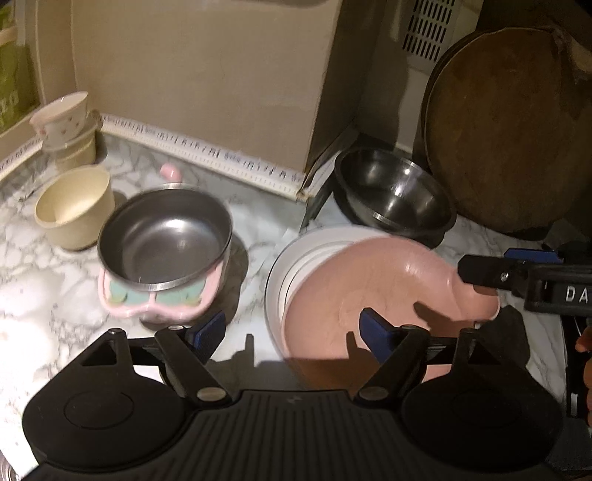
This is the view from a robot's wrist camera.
Prompt: Depth of the marble desk at pixel (259,222) minus depth of the pink plate at pixel (374,292)?
Response: 7.7 cm behind.

Prompt: Out of the plain steel bowl at pixel (396,192) and the white plates at pixel (292,259), which is closer in?
Response: The nearer one is the white plates.

Prompt: Which object has the greater depth, the spot at pixel (458,180) or the spot at pixel (279,117)?
Response: Looks like the spot at pixel (458,180).

